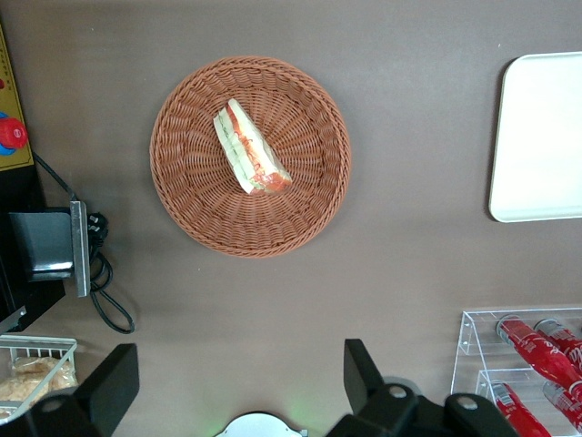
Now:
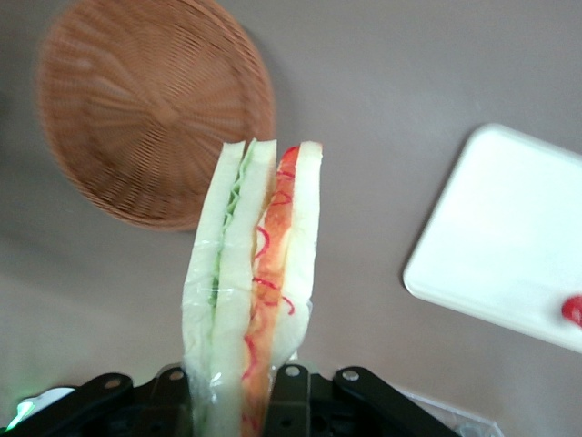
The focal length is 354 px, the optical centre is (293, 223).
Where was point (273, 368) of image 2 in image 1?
moved
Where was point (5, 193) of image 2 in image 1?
[144, 275]
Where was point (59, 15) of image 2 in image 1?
[145, 119]
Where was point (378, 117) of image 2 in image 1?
[421, 90]
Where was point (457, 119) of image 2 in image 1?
[487, 64]
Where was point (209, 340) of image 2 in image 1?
moved
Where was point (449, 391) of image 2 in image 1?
[565, 293]
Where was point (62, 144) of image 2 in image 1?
[185, 216]
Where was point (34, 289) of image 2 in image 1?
[190, 345]
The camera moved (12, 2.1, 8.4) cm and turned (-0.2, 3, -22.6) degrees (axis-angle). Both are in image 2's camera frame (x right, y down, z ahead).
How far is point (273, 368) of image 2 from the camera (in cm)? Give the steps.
In image 1: it moved, so can't triangulate
Depth by eye ≈ 11.4 cm
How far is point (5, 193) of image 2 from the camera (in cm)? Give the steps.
In image 1: (144, 275)
Lens distortion: small
With the camera's turn undone = (144, 275) rotated by (0.2, -3, 22.6) degrees = (114, 209)
Parallax in x = 114 − 5 = 109 px
Pixels from centre = 114 − 293 = -179 px
Depth = (focal length × move right − pixels from centre × move ahead) ÷ parallax = (354 × 12 − (-179) × 8.4) ÷ 109 = (4248 − (-1503.6)) ÷ 109 = 5751.6 ÷ 109 = 52.8 cm
